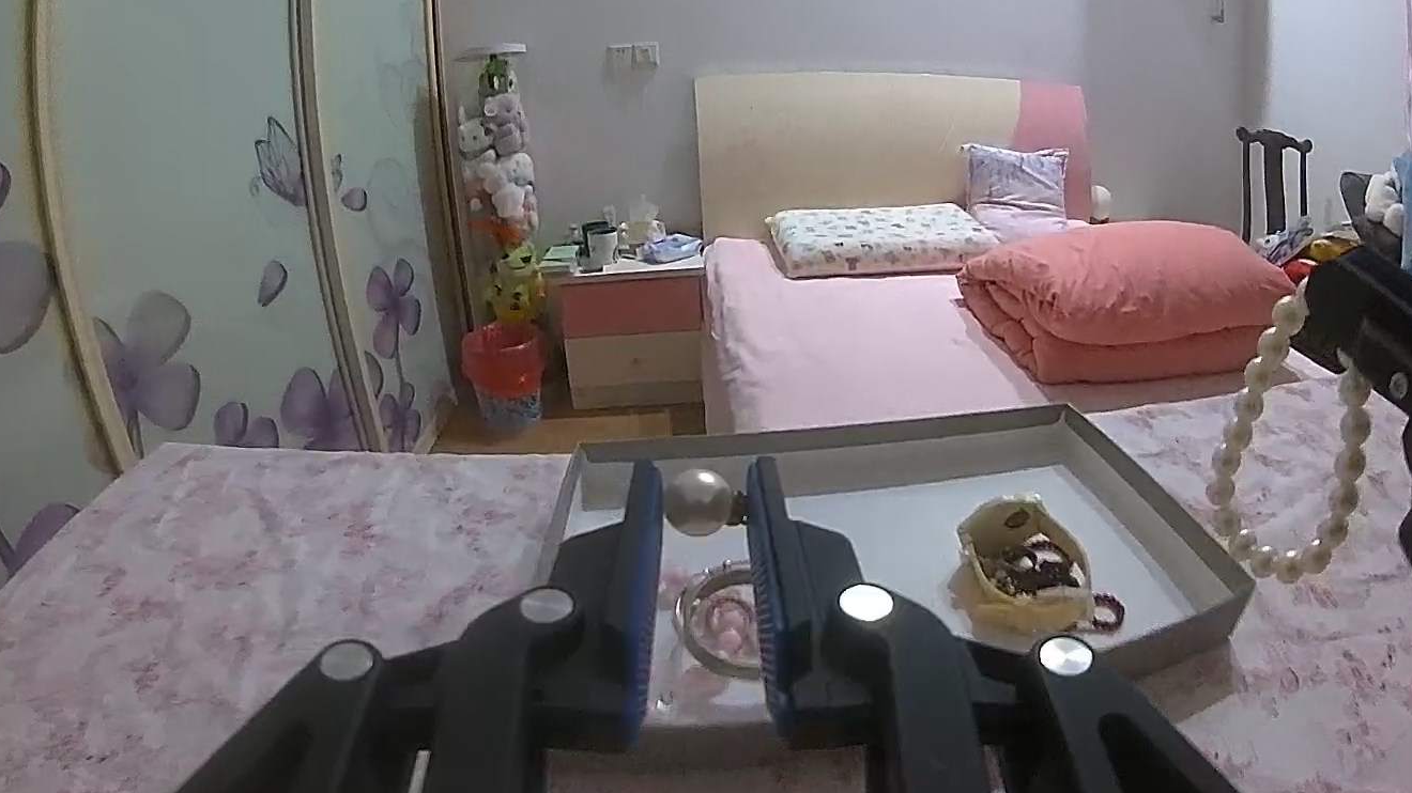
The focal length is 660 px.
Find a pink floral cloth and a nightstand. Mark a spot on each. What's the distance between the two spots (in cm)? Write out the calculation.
Pink floral cloth: pixel (181, 600), depth ≈ 26.4 cm
Nightstand: pixel (627, 320), depth ≈ 197.3 cm
Gap across the image ≈ 17.7 cm
Depth gap = 197.3 − 26.4 = 170.9 cm
Total distance = √(gap across the image² + depth gap²) = √(17.7² + 170.9²) = 171.8 cm
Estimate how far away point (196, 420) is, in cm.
87.2
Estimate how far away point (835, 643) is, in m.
0.074
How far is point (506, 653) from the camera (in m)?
0.068
